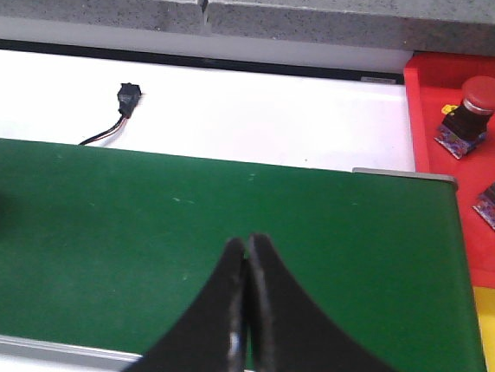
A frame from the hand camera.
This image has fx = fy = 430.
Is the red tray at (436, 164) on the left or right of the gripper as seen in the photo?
In this image, the red tray at (436, 164) sits on the gripper's right.

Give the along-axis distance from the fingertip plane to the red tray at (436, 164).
The remaining forward travel before the fingers are even with the red tray at (436, 164) is 0.283 meters.

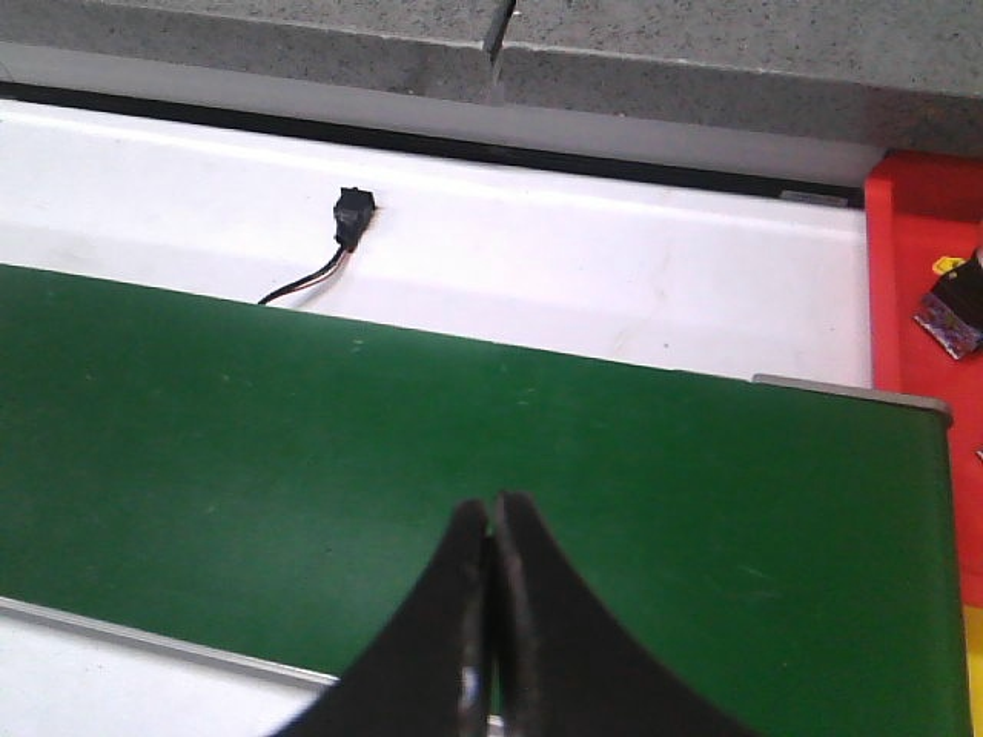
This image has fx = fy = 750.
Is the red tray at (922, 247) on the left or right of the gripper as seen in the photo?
In this image, the red tray at (922, 247) sits on the gripper's right.

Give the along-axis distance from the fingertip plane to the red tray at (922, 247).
The remaining forward travel before the fingers are even with the red tray at (922, 247) is 0.328 meters.

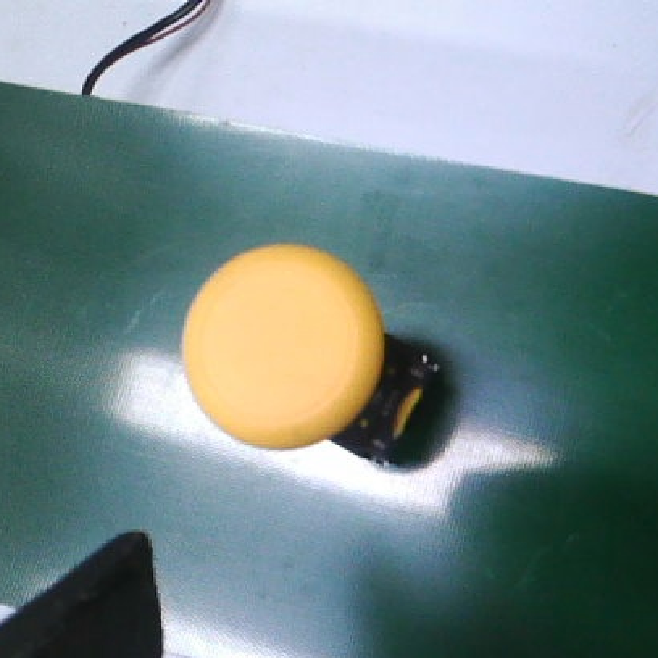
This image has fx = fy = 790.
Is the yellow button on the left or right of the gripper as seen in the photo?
In this image, the yellow button sits on the gripper's left.

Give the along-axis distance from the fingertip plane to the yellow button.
The remaining forward travel before the fingers are even with the yellow button is 0.036 meters.

